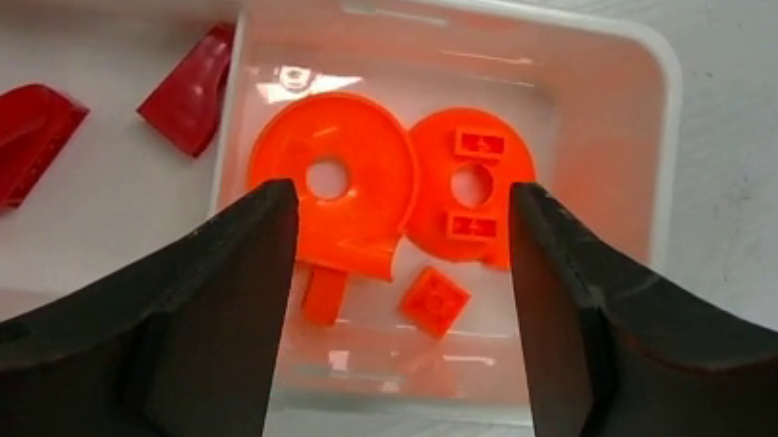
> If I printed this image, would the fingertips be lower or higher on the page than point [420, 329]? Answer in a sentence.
In the image, the fingertips appear higher than point [420, 329].
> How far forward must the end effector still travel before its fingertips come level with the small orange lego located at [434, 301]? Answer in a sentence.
Moving straight along its axis, the tool tip reaches the level of the small orange lego located at [434, 301] after 1.7 cm.
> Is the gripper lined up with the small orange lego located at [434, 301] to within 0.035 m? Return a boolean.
False
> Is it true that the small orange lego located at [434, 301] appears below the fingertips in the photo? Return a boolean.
True.
